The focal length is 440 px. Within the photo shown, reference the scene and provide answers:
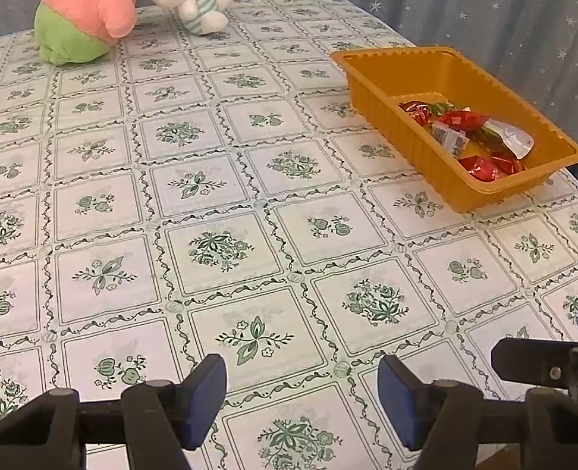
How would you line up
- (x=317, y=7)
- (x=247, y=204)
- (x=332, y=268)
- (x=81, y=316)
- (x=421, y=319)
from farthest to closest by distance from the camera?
(x=317, y=7), (x=247, y=204), (x=332, y=268), (x=421, y=319), (x=81, y=316)

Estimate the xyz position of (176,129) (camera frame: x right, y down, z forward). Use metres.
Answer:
(-0.127, -0.120, 0.482)

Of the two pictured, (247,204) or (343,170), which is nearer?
(247,204)

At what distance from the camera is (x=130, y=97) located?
0.516 m

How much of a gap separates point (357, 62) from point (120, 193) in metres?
0.329

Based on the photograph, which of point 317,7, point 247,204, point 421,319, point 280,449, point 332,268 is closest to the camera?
point 280,449

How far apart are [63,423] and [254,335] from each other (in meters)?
0.249

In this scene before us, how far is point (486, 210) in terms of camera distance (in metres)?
0.443

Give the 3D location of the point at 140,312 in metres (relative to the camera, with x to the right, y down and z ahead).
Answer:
(-0.114, 0.058, 0.323)

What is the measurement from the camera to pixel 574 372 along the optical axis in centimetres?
13.1

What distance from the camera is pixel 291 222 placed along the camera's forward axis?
1.321 feet

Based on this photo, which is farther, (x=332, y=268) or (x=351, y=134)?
(x=351, y=134)

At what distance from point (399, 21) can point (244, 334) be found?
97.1cm

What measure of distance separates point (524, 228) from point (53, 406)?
46.8 centimetres

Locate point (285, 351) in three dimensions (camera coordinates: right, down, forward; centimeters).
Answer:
(-0.3, 8.5, 31.5)

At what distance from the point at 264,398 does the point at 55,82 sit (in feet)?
1.706

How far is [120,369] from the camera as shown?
0.950 feet

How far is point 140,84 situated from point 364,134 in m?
0.297

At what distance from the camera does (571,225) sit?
17.53 inches

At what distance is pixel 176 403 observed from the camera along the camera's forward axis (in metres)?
0.096

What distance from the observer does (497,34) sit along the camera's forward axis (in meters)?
0.967

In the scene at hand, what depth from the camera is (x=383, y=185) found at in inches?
17.76

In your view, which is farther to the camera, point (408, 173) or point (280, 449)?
point (408, 173)
